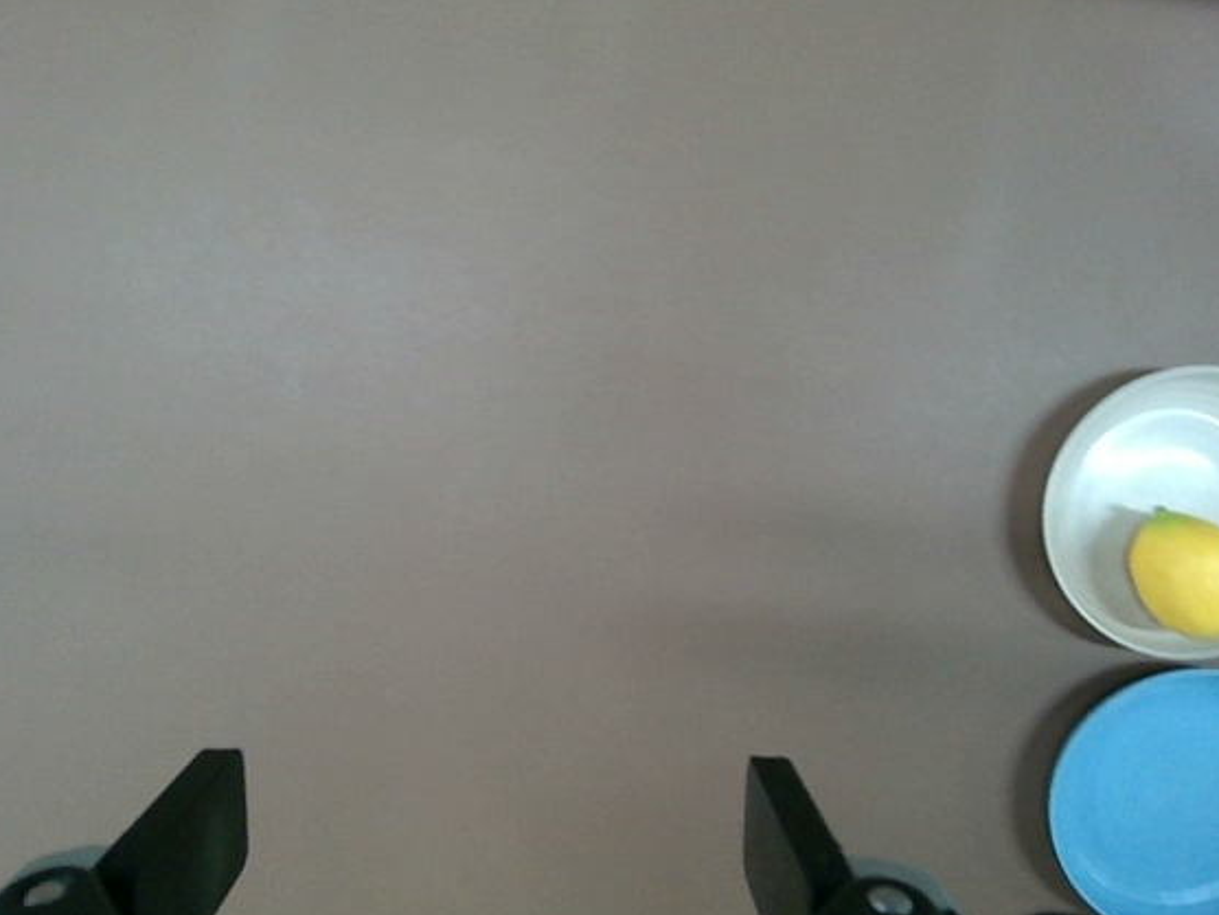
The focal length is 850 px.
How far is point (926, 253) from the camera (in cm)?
58.3
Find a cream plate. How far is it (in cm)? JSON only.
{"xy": [1088, 494], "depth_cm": 58.5}
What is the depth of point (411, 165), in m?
0.59
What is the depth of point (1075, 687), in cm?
60.6
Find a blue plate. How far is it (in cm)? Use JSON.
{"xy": [1158, 808], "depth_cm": 60.5}
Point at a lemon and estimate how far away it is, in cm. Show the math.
Pixel: (1187, 571)
Edge pixels: (1186, 514), (1186, 635)
Apparent span = 635 − 514 = 121 px
Physical span ≈ 7.9 cm
Depth = focal length × physical span / apparent span = 850 × 7.9 / 121 = 55.5 cm
